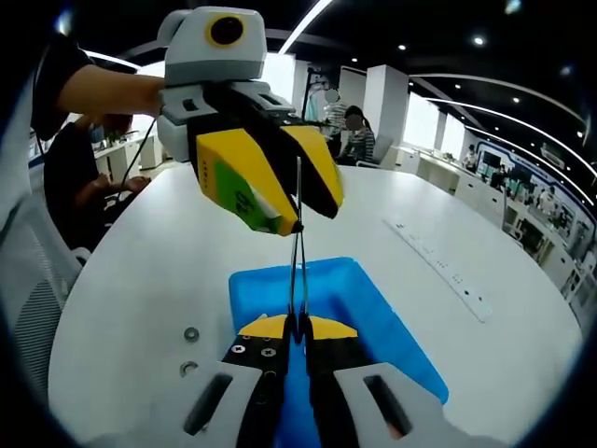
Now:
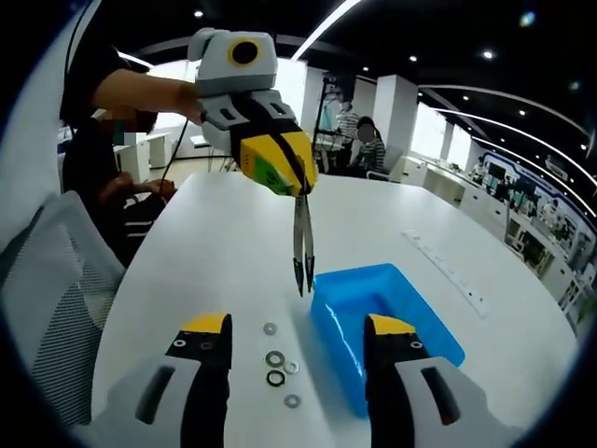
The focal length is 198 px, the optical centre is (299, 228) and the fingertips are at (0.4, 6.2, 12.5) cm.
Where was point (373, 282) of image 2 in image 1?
[326, 280]
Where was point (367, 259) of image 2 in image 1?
[326, 253]
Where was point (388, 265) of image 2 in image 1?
[345, 259]
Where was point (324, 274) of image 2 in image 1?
[249, 271]
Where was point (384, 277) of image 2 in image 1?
[341, 274]
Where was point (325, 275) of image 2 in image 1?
[250, 272]
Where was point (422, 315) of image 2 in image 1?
[389, 322]
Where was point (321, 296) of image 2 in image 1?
[242, 296]
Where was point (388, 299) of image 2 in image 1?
[346, 300]
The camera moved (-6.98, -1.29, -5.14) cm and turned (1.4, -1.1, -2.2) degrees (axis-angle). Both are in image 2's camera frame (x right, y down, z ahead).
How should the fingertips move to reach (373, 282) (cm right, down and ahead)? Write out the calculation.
In image 1: (326, 280)
Lens distortion: too large to triangulate
Estimated depth ≈ 24.6 cm
Right of the camera ≈ 10.0 cm
Down from the camera ≈ 7.3 cm
From the fingertips = (right, down, depth) - fingertips = (10.0, 7.3, 24.6) - (0.4, 6.2, 12.5) = (9.6, 1.1, 12.1) cm
Would closing now pinch that exact spot? no
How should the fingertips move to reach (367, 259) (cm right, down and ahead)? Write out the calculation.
In image 1: (326, 253)
Lens distortion: too large to triangulate
Estimated depth ≈ 33.4 cm
Right of the camera ≈ 12.2 cm
Down from the camera ≈ 5.7 cm
From the fingertips = (right, down, depth) - fingertips = (12.2, 5.7, 33.4) - (0.4, 6.2, 12.5) = (11.8, -0.5, 20.9) cm
Would closing now pinch that exact spot? no
